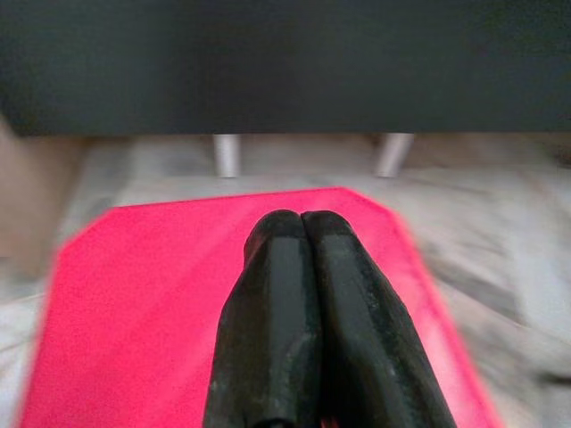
Prompt: Seen from the camera, which is farther off, pixel (x=468, y=198) or pixel (x=324, y=282)?
Response: Pixel (x=468, y=198)

Prompt: I want to know how far pixel (x=549, y=239) is from pixel (x=515, y=292). A rough figure will do. Don't use digits.
Response: Twenty centimetres

Prompt: In terms of distance to the camera, which is greater: pixel (x=325, y=157) or pixel (x=515, y=292)?
Response: Pixel (x=325, y=157)

Prompt: What's the camera's distance to pixel (x=224, y=161)? A rough figure will do. Don't use digits.
Response: Eighty-five centimetres

Prompt: Estimate how far from the lens pixel (x=549, y=239) is. A rough figure will do. Don't use digits.
Response: Eighty-six centimetres

Prompt: Give me the range from the camera to pixel (x=185, y=176). A rough figure will do. Don't use digits.
Response: Eighty-eight centimetres

